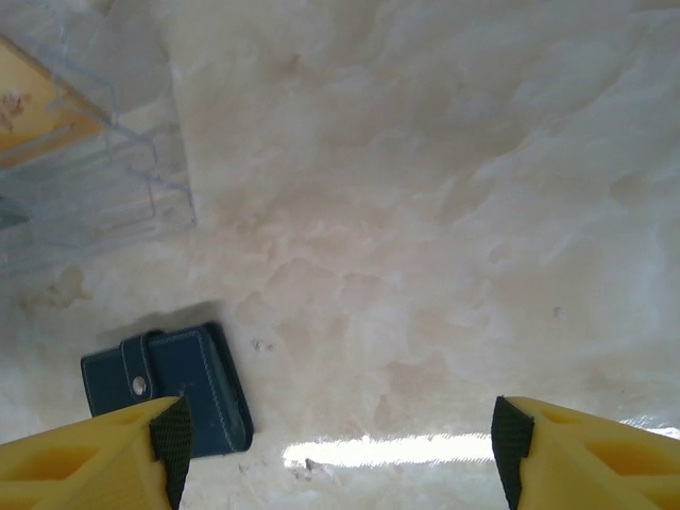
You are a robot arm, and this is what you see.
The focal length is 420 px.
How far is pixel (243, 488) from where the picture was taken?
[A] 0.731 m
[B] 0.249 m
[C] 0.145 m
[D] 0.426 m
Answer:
B
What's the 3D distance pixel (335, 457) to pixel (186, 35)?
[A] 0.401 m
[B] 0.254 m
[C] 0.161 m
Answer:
B
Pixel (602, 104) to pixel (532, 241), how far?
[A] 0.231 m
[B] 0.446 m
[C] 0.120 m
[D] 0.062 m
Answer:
D
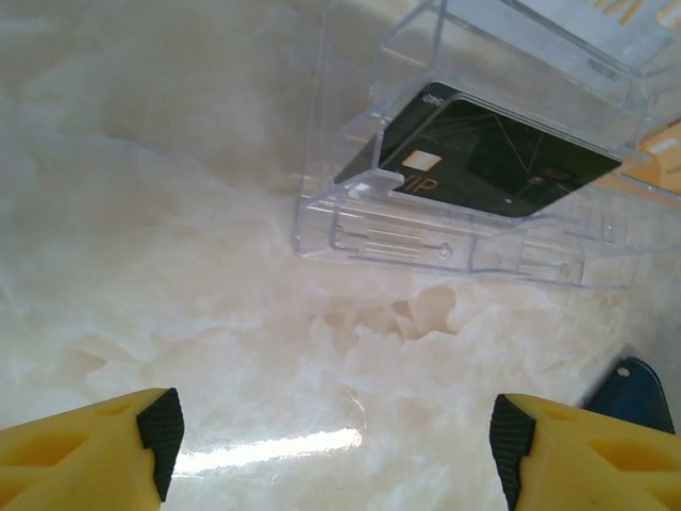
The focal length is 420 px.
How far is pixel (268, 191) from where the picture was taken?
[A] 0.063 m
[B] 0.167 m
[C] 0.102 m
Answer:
B
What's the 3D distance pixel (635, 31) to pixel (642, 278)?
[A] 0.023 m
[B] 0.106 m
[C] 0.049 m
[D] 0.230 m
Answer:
D
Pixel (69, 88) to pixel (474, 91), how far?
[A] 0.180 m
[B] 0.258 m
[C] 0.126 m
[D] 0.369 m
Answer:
C
